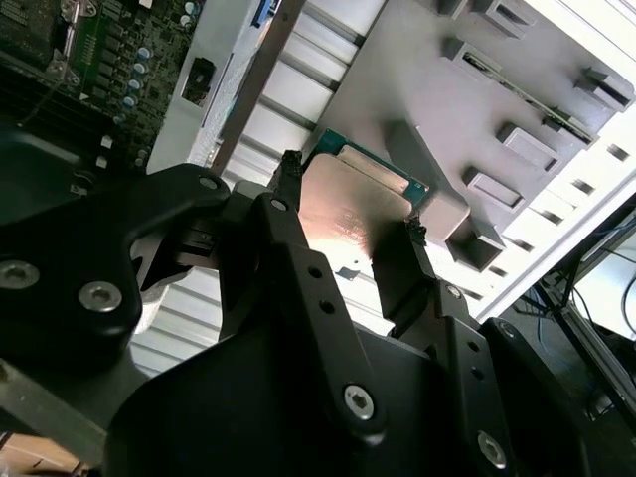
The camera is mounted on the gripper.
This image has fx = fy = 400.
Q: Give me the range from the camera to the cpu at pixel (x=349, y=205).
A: 14.6 cm.
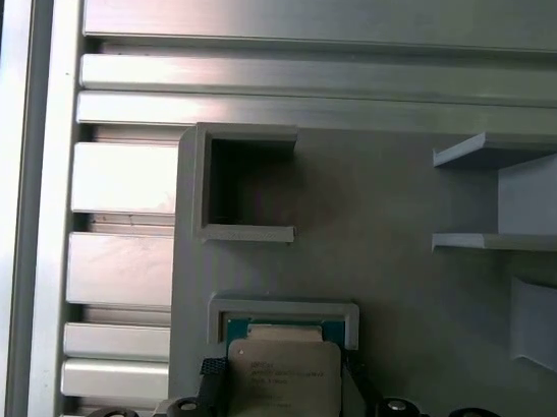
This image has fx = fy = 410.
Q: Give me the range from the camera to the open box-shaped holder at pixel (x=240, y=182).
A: 16.9 cm.
